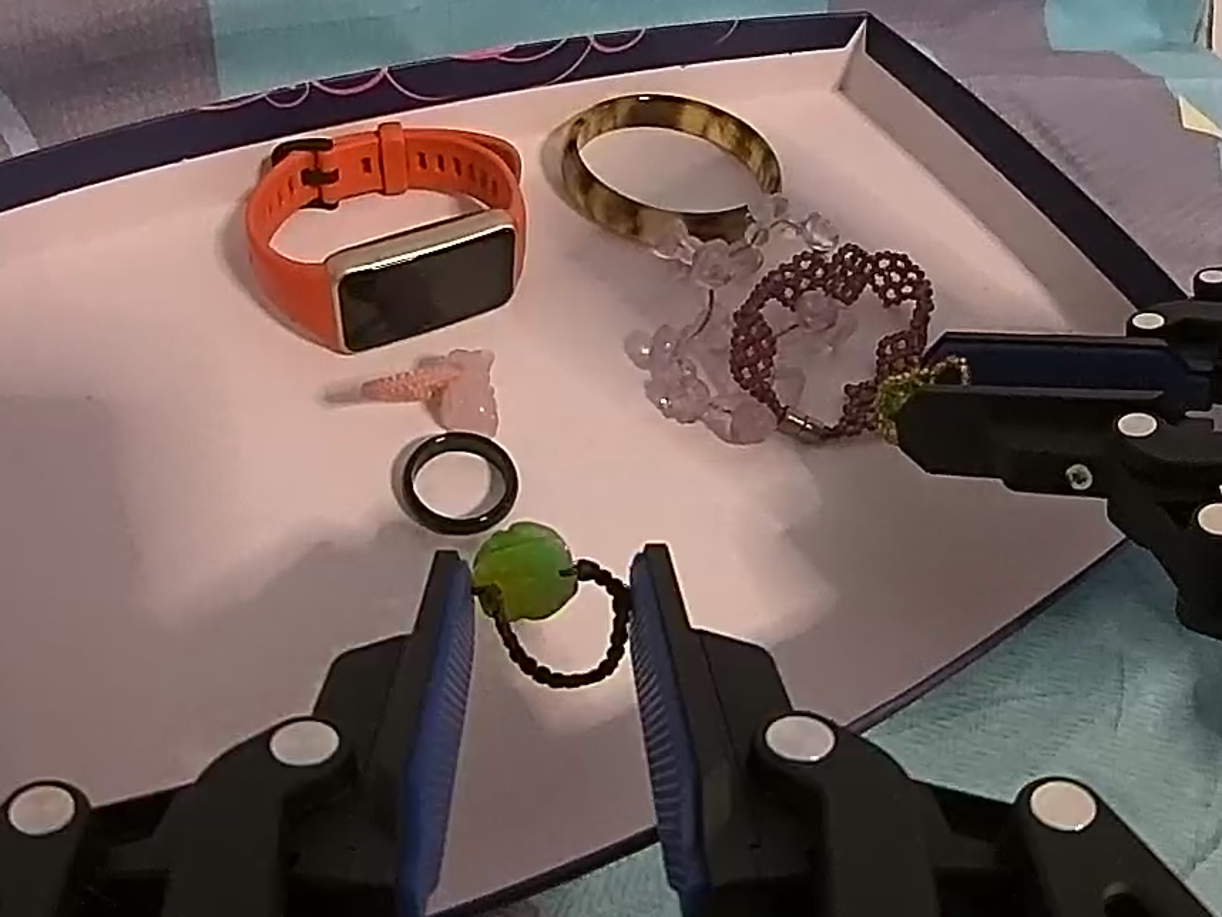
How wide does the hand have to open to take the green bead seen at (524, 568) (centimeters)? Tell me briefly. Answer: About 1.5 centimetres.
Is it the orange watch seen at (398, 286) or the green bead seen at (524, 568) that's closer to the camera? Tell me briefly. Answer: It looks like the green bead is nearer.
